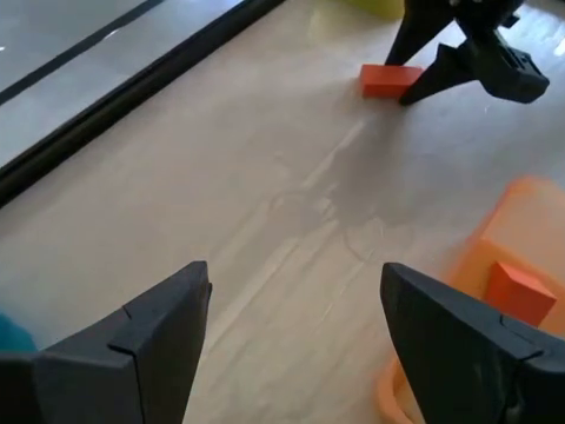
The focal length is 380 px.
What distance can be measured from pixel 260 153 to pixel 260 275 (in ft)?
0.379

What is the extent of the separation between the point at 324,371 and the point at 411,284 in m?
0.191

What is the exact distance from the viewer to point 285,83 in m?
0.393

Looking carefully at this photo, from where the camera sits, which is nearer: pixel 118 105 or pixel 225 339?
pixel 225 339

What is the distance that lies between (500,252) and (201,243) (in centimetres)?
23.3

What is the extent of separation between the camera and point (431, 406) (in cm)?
8.3

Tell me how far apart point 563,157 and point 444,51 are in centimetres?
15.4

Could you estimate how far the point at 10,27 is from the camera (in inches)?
65.34

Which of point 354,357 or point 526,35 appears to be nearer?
point 354,357

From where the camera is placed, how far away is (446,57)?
0.322m

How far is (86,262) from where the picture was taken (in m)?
0.282

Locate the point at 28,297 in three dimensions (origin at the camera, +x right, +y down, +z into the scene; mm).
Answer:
(-188, 63, 264)

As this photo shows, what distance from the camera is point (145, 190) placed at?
317 mm

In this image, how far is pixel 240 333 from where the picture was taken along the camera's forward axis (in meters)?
0.266

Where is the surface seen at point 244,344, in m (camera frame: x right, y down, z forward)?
(-0.027, 0.092, 0.263)

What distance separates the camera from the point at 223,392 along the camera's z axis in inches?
9.69

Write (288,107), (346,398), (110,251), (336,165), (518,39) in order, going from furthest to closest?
(518,39) > (288,107) > (336,165) > (110,251) > (346,398)

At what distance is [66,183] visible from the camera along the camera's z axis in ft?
1.033

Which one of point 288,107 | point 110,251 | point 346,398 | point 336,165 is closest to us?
point 346,398

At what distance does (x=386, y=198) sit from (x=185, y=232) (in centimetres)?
17.0

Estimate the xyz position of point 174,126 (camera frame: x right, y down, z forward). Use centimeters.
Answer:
(-10.2, -8.1, 35.4)

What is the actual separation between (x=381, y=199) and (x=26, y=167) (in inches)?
11.87
